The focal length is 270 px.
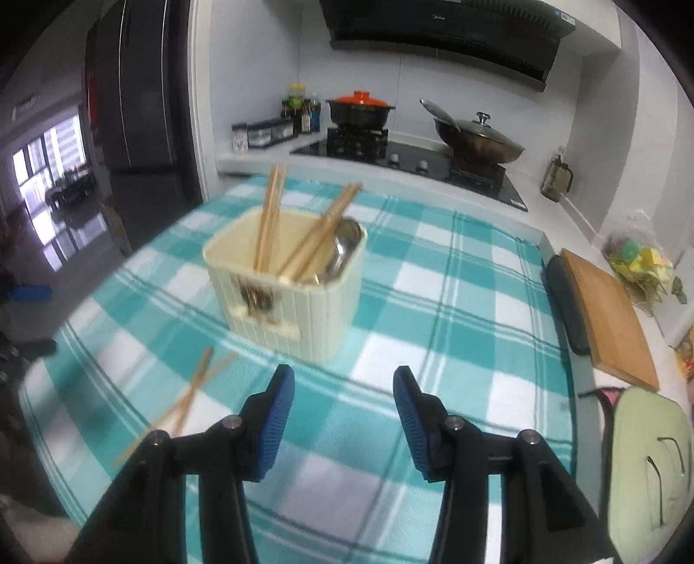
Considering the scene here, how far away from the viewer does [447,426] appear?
0.234ft

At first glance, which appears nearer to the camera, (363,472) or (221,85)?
(363,472)

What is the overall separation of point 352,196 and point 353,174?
0.395 m

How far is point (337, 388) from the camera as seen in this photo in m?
0.291

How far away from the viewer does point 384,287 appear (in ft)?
1.357

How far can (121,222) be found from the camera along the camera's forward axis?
50.40 inches

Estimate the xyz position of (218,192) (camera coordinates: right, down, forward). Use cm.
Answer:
(-44.4, -38.5, 82.8)

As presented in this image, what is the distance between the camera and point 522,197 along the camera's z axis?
0.685 metres

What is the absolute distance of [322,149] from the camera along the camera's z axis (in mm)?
794

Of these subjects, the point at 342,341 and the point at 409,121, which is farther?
the point at 409,121

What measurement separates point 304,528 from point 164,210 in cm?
123.3

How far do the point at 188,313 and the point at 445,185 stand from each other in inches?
26.15

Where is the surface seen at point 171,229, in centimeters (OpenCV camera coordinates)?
(-40.4, -16.7, 52.1)

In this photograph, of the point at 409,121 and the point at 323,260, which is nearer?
the point at 323,260

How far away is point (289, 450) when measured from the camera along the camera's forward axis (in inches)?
9.30

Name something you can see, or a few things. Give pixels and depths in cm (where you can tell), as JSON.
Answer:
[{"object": "wooden cutting board", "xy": [607, 321]}, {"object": "lidded wok", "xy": [477, 139], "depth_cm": 58.3}, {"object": "orange-lidded pot", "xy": [359, 110], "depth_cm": 70.8}]

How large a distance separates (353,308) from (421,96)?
3.460 feet

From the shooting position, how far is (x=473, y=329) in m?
0.359
